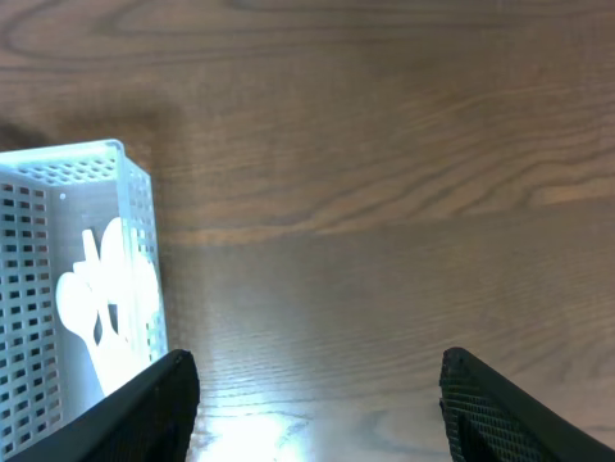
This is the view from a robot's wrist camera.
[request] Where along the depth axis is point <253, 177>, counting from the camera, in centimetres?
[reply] Point <253, 177> sits about 42 centimetres away.
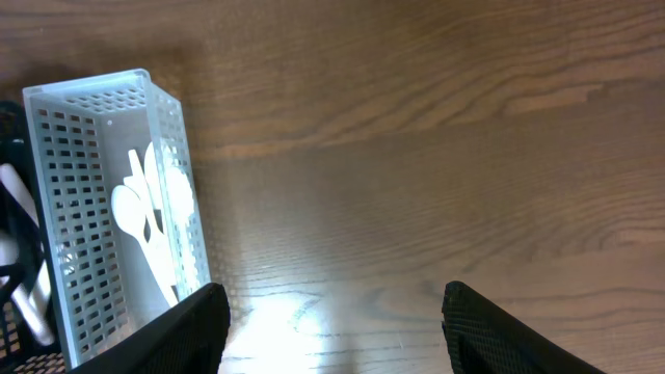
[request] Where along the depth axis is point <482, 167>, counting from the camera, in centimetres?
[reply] Point <482, 167> sits about 40 centimetres away.
